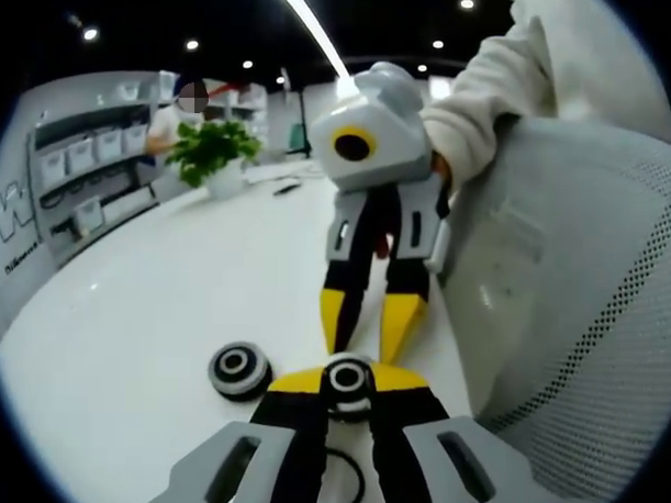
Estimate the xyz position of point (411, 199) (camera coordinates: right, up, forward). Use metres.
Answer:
(0.051, 0.036, 0.150)

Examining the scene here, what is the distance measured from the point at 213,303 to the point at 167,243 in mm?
314

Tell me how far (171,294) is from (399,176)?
0.281 m

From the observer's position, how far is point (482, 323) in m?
0.167

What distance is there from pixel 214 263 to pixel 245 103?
13.759ft

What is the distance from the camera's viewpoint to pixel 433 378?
12.6 centimetres

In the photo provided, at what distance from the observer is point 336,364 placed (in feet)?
0.412

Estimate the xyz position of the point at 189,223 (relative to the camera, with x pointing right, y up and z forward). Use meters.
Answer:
(-0.378, 0.075, 0.519)

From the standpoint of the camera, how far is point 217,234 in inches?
16.00

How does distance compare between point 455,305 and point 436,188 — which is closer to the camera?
point 436,188

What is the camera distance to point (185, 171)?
65.3cm

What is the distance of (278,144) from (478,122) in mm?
5153

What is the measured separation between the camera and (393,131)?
0.409ft

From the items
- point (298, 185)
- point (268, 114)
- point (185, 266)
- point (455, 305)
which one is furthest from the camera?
point (268, 114)

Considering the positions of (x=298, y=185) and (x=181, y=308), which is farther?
(x=298, y=185)

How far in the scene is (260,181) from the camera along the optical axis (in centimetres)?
94.8

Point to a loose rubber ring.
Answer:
(353, 473)

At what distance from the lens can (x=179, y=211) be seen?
2.312ft
